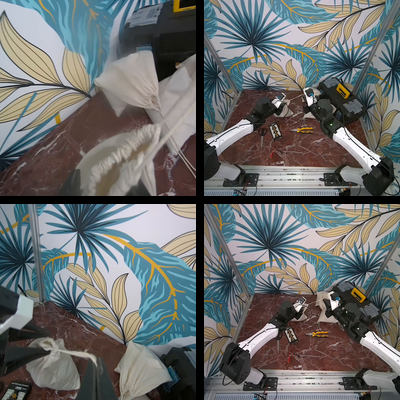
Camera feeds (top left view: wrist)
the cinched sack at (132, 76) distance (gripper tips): 287 millimetres
